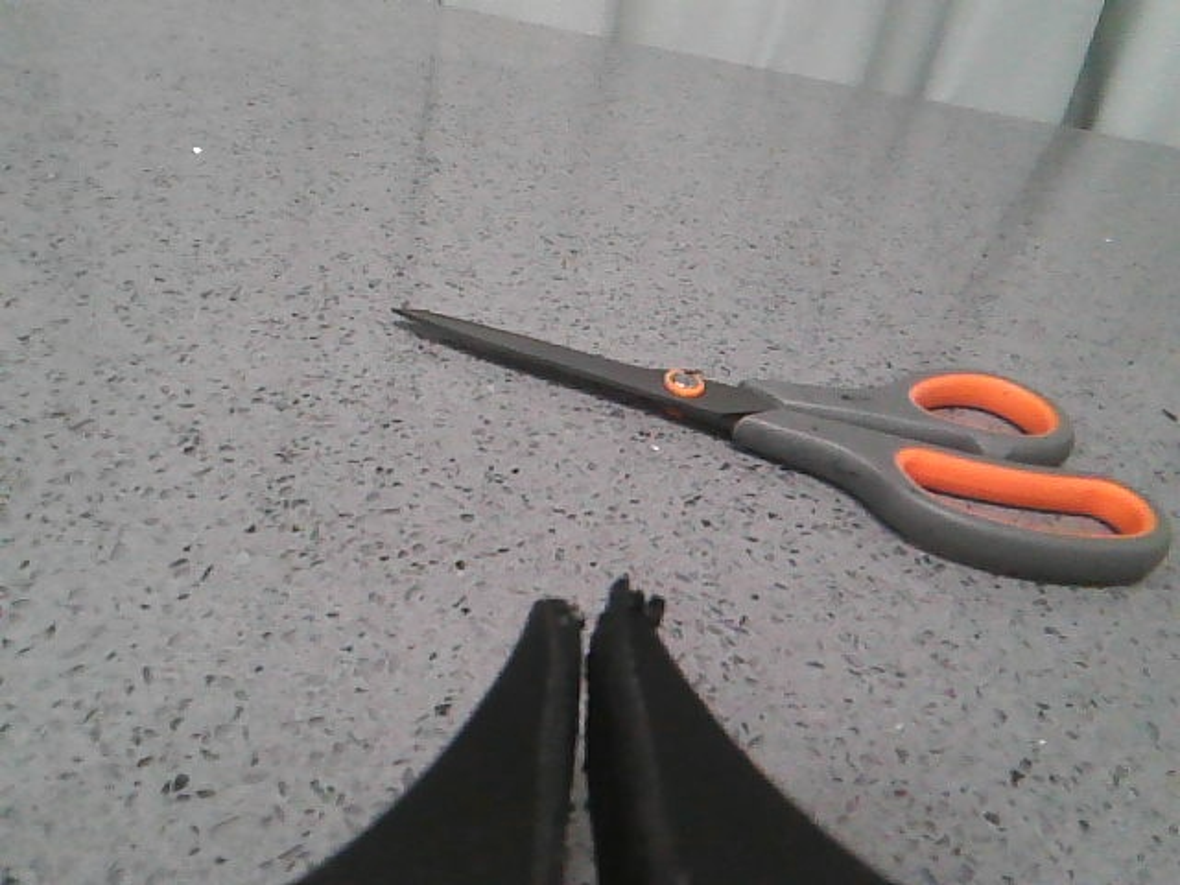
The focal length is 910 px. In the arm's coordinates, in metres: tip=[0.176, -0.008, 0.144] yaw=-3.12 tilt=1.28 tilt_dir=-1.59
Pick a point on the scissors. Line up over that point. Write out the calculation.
Scissors: at (948, 483)
Going straight down, the gripper lands at: (539, 831)
Error right in the image ≈ 0.098 m
Error up in the image ≈ 0.096 m
Image right, in the arm's axes = (cos(yaw), sin(yaw)) = (cos(-3.12), sin(-3.12)) = (-1.000, -0.022)
Image up, in the arm's axes = (-sin(yaw), cos(yaw)) = (0.022, -1.000)
Move = error right × image right + error up × image up = 0.098 × (-1.000, -0.022) + 0.096 × (0.022, -1.000) = (-0.096, -0.098) m
New position = tip + move = (0.176, -0.008) + (-0.096, -0.098) = (0.080, -0.106) m
Distance to move = √((-0.096)² + (-0.098)²) = 0.137 m
Already lined up (within 0.02 m)? 0.137 ≥ 0.02, so no
